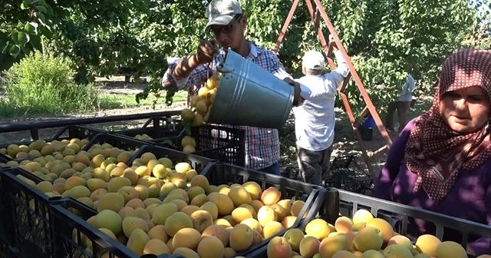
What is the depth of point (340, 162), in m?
5.199
